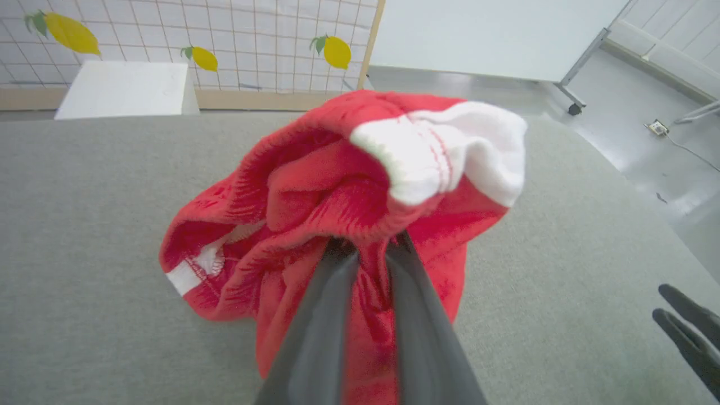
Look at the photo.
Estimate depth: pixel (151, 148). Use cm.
Roughly 23.5 cm.
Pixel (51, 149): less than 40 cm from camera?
Yep.
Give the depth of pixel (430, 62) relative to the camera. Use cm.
Roughly 99.3 cm.
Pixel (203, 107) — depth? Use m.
Roughly 0.710 m.
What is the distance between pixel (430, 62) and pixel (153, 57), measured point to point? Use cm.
Roughly 83.0 cm.
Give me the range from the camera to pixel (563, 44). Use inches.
Roughly 42.7 in.
